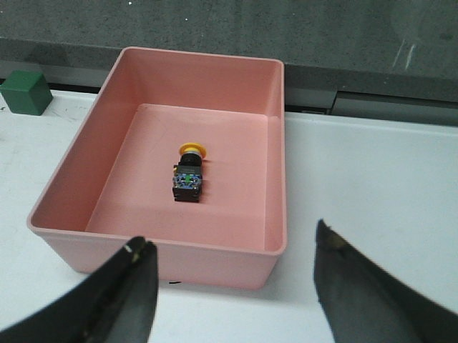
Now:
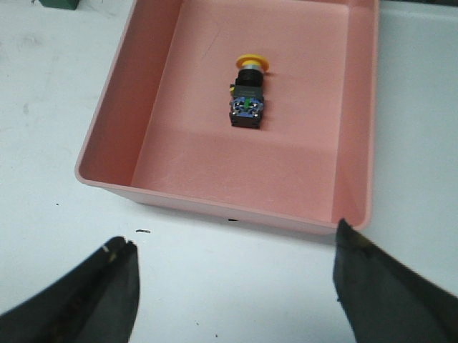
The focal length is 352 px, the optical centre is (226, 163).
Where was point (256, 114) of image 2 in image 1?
[195, 187]
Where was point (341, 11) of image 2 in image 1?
[262, 119]
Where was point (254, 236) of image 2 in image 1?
[195, 296]
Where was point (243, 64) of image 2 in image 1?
[185, 151]
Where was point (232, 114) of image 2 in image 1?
[174, 188]
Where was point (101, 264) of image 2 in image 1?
on the gripper
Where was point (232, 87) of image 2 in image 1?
[175, 167]
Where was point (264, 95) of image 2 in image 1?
[202, 175]
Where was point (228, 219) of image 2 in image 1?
[169, 282]
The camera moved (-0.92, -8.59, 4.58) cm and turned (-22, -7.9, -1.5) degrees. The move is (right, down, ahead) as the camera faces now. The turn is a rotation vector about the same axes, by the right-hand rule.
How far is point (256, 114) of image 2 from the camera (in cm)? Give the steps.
Same point in image 1: (195, 187)
Lens distortion: small
Without the rotation = (195, 187) rotated by (22, 7.9, 1.5) degrees = (245, 48)
Shift in y = 48 - 114 = -66 px
Pixels from centre = 48 - 163 = -115 px
Depth = (focal length * move down - pixels from centre * move ahead) / shift = (352 * (-8.59) - (-115) * 4.58) / (-66) = (-3023.68 - (-526.7)) / (-66) = -2496.98 / (-66) = 37.8 cm
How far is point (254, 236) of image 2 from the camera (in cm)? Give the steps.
Same point in image 1: (195, 296)
Lens distortion: small
Without the rotation = (195, 296) rotated by (22, 7.9, 1.5) degrees = (243, 154)
Shift in y = 154 - 236 = -82 px
Pixels from centre = 154 - 163 = -9 px
Depth = (focal length * move down - pixels from centre * move ahead) / shift = (352 * (-8.59) - (-9) * 4.58) / (-82) = (-3023.68 - (-41.22)) / (-82) = -2982.46 / (-82) = 36.4 cm
